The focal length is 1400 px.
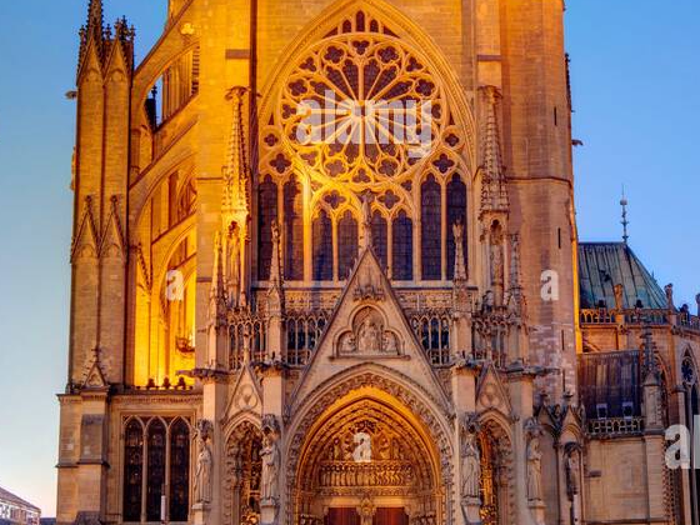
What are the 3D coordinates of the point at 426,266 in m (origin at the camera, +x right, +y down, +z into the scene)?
(2.58, 0.14, 47.00)

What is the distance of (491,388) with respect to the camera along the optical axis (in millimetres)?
42529

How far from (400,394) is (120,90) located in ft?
52.4

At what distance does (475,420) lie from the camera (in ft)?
136

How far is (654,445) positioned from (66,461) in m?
19.8

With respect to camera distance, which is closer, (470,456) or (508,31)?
(470,456)

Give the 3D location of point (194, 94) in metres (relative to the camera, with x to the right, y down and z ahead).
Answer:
(-5.67, -6.13, 50.63)

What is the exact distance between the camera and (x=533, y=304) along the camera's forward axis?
46724 mm

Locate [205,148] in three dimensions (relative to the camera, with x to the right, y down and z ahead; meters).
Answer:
(-4.88, -3.87, 47.12)

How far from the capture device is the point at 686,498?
51428 mm

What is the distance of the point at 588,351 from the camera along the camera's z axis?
2134 inches

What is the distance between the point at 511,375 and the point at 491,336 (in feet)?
4.61

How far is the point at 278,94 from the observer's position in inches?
1894

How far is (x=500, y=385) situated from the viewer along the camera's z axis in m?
42.7

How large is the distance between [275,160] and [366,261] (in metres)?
6.71

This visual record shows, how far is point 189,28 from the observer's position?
51.1m

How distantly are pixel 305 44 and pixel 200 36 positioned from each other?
12.7ft

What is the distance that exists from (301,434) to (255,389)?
193 centimetres

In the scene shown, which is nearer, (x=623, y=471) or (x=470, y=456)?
(x=470, y=456)

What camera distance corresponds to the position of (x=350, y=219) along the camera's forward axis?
47.2 m

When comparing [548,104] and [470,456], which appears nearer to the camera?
[470,456]
